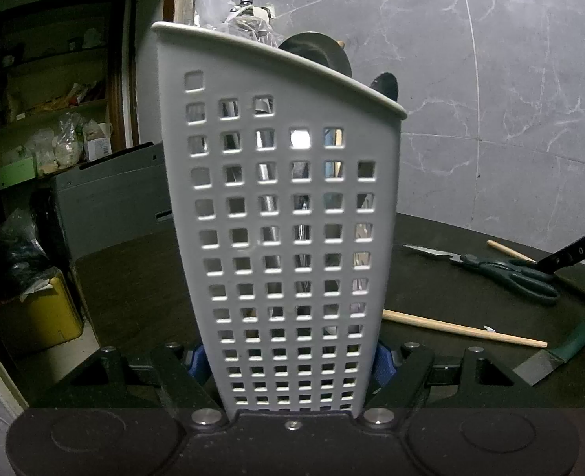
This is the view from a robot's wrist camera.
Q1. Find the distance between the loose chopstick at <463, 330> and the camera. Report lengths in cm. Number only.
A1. 17.3

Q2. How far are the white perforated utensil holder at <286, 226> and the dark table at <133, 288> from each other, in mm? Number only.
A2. 263

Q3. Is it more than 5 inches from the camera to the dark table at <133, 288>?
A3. yes

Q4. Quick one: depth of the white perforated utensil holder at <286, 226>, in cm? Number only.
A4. 6.8

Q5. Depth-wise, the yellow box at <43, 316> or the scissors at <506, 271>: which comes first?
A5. scissors

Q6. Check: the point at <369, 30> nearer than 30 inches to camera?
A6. yes

